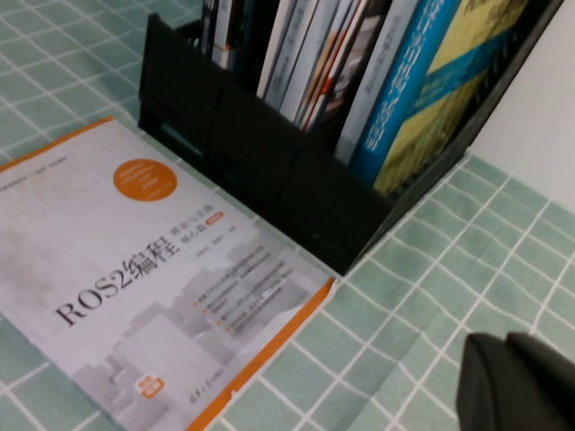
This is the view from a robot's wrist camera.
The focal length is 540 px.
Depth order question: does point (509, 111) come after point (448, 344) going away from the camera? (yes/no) yes
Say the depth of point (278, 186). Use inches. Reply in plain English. The scene depth at point (278, 186) is 17.6 inches.
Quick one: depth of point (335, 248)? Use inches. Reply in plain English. In camera coordinates, point (335, 248) has a depth of 17.4 inches.
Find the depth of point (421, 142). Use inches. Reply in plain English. The estimated depth of point (421, 142) from the camera is 19.7 inches.
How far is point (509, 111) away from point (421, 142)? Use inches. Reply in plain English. Taking depth into account, point (509, 111) and point (421, 142) are 5.5 inches apart.
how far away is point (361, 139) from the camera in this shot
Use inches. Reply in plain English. Seen from the camera, point (361, 139) lies at a depth of 17.1 inches.
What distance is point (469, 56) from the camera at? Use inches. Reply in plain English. From the lens, point (469, 56) is about 17.5 inches away.
